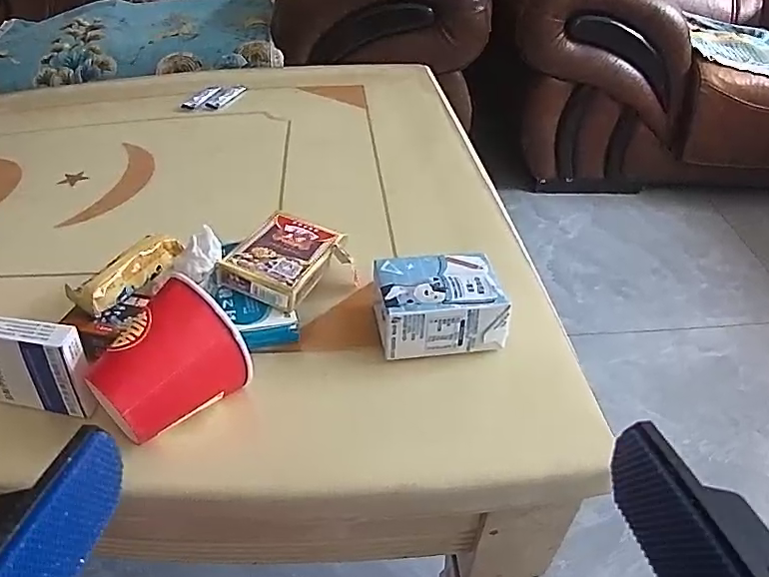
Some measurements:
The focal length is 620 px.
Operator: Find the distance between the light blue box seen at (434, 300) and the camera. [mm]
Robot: 392 mm.
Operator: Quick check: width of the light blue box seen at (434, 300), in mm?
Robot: 87 mm.
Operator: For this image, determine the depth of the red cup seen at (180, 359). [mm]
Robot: 332 mm.
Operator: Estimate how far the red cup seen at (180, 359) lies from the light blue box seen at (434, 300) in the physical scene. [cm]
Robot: 16.4 cm.
